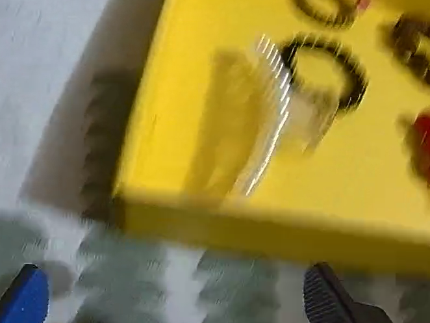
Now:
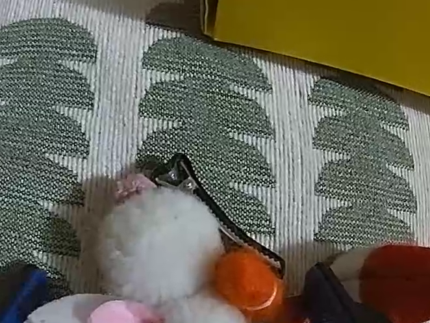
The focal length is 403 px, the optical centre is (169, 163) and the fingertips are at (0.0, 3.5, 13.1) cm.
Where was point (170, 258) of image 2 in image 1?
out of view
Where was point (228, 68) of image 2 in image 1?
[138, 251]
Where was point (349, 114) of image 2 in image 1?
[227, 277]
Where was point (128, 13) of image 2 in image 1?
[70, 208]
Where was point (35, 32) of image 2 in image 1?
[4, 220]
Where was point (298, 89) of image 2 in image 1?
[190, 261]
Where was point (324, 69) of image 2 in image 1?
[210, 245]
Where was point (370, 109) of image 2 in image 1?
[246, 270]
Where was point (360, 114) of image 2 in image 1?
[237, 275]
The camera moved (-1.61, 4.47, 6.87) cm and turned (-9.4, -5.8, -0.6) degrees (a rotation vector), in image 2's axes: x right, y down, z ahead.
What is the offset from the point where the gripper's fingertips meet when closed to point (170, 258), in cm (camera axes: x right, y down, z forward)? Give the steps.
Match in image 1: out of view, so can't triangulate
Depth ≈ 9.4 cm
Right of the camera = (x − centre x) × depth ÷ focal length = (170 − 169) × 9.4 ÷ 403 = 0.0 cm
Down from the camera = (y − centre y) × depth ÷ focal length = (258 − 163) × 9.4 ÷ 403 = 2.2 cm
From the fingertips = (right, down, depth) − fingertips = (0.0, 2.2, 9.4) − (0.0, 3.5, 13.1) = (0.0, -1.3, -3.7) cm
Would closing now pinch that exact spot? no
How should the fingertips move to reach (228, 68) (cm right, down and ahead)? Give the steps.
Match in image 1: (138, 251)
Lens distortion: small
Without the rotation = (138, 251) rotated by (9.4, 5.8, 0.6) degrees = (179, 183)
Shift in y = 183 − 68 = 115 px
Pixels from centre = 183 − 163 = 20 px
Depth = (focal length × move down − pixels from centre × move ahead) ÷ shift = (403 × 4.47 − 20 × 6.87) ÷ 115 = (1801.41 − 137.4) ÷ 115 = 1664.01 ÷ 115 = 14.5 cm
Right of the camera = (x − centre x) × depth ÷ focal length = (228 − 169) × 14.5 ÷ 403 = 2.1 cm
Down from the camera = (y − centre y) × depth ÷ focal length = (68 − 163) × 14.5 ÷ 403 = -3.4 cm
From the fingertips = (right, down, depth) − fingertips = (2.1, -3.4, 14.5) − (0.0, 3.5, 13.1) = (2.1, -6.9, 1.4) cm
Would closing now pinch that exact spot? no
